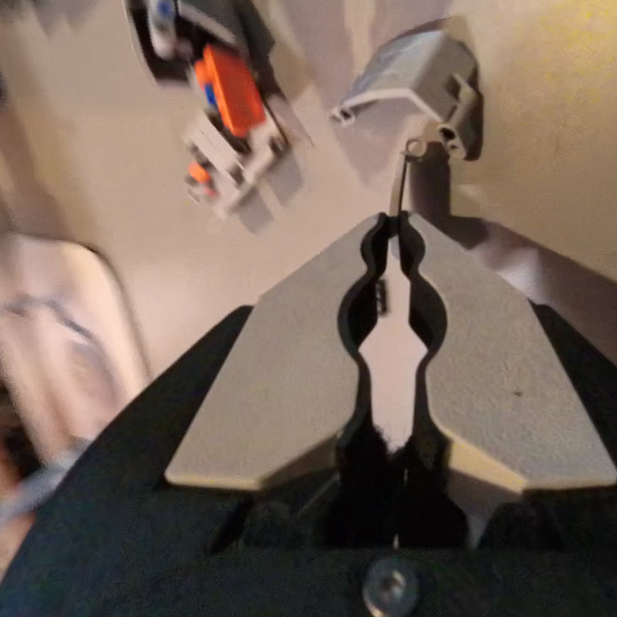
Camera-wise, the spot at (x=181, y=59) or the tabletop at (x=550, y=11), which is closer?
the tabletop at (x=550, y=11)
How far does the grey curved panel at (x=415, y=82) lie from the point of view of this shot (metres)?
0.125 m
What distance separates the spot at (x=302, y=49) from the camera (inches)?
6.9 in
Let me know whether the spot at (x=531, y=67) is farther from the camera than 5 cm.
yes
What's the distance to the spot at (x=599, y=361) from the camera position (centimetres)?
7.4 cm
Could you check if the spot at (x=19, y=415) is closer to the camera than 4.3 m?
yes
